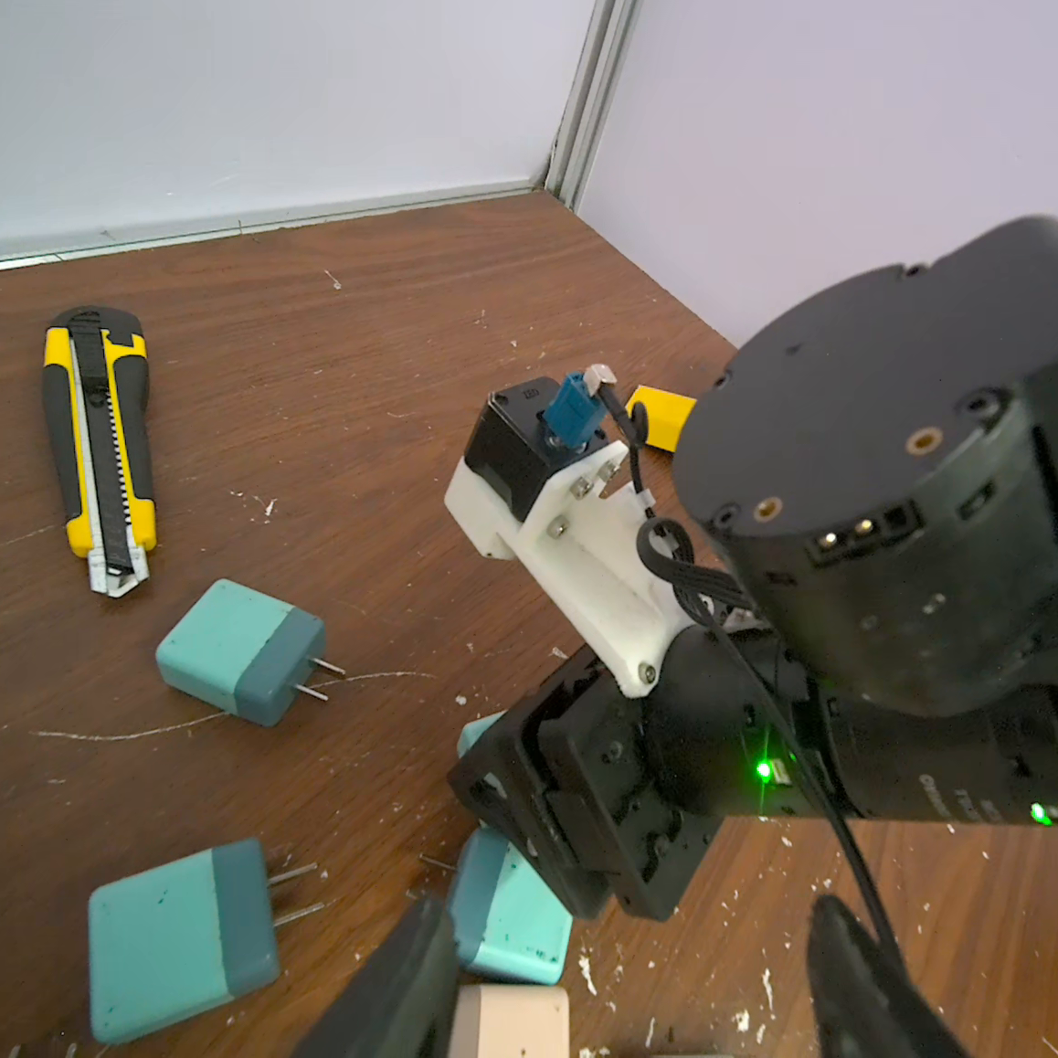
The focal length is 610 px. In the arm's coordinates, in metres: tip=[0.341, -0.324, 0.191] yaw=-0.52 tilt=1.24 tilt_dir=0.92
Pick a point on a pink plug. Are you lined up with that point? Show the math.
Pink plug: at (511, 1021)
Spot straight below the gripper: (444, 1047)
Offset right in the picture ≈ 0.016 m
Offset up in the picture ≈ 0.004 m
Picture right, in the arm's axes = (cos(yaw), sin(yaw)) = (cos(-0.52), sin(-0.52)) = (0.868, -0.497)
Picture up, in the arm's axes = (-sin(yaw), cos(yaw)) = (0.497, 0.868)
Move = offset right × picture right + offset up × picture up = 0.016 × (0.868, -0.497) + 0.004 × (0.497, 0.868) = (0.016, -0.004) m
Goal = tip + move = (0.341, -0.324) + (0.016, -0.004) = (0.357, -0.328) m
Distance to move = √(0.016² + (-0.004)²) = 0.016 m
Lined up (within 0.02 m)? 0.016 < 0.02, so yes
